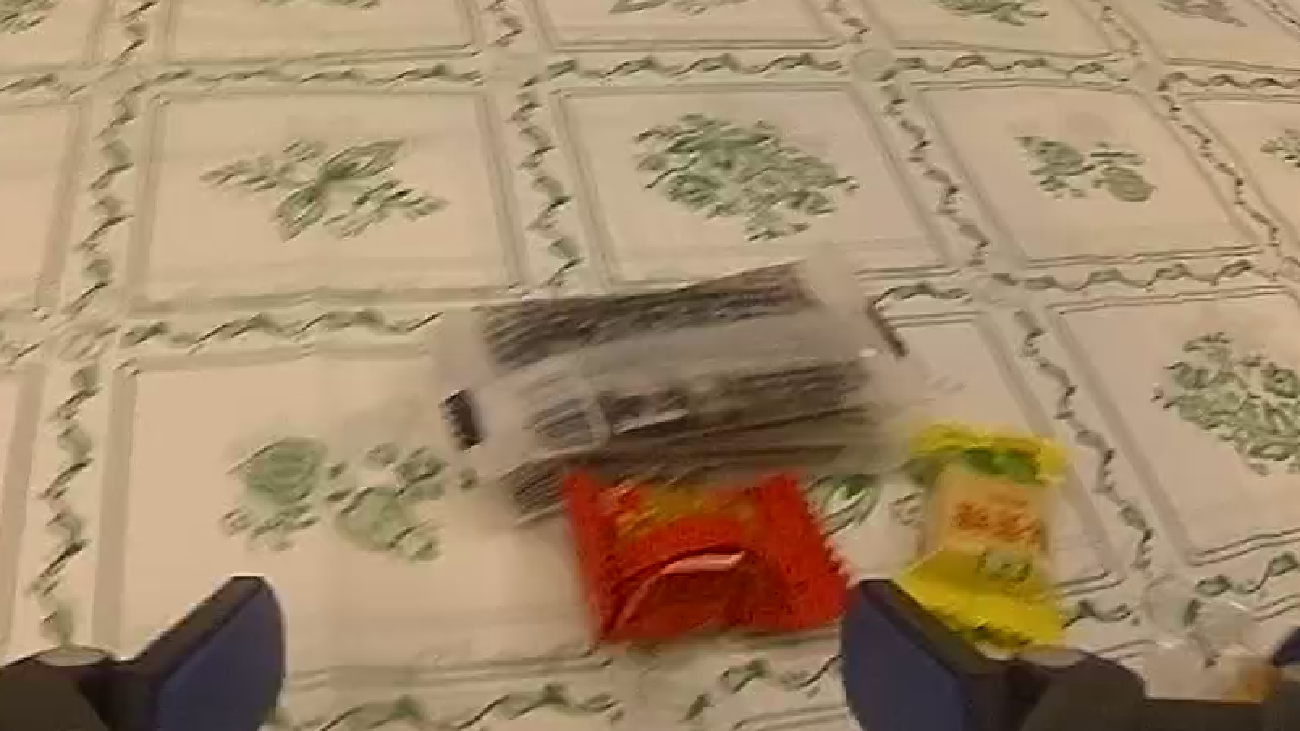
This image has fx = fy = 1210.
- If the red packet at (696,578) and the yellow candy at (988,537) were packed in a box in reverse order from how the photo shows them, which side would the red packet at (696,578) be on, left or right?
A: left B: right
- B
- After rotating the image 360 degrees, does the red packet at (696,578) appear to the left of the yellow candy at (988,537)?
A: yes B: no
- A
